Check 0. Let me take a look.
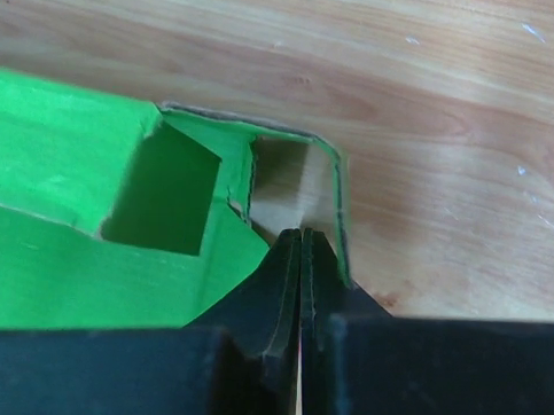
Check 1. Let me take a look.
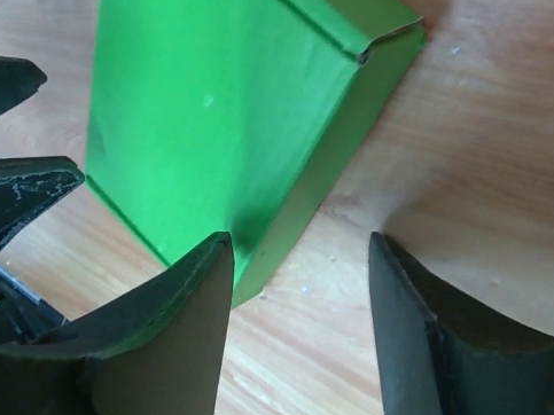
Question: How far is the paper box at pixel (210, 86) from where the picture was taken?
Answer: About 12.8 centimeters.

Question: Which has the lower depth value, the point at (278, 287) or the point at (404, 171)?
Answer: The point at (404, 171).

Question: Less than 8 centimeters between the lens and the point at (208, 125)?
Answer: No.

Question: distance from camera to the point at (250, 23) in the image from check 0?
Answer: About 15.1 centimeters.

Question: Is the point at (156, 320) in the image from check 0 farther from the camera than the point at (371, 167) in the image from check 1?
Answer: Yes.

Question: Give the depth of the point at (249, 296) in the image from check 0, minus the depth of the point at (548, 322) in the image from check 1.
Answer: -3.0 centimeters.

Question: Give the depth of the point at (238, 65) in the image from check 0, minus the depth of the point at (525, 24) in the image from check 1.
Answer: 5.8 centimeters.

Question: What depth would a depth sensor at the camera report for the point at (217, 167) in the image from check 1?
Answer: About 14.1 centimeters.

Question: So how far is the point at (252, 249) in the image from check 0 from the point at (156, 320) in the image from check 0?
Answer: About 4.2 centimeters.

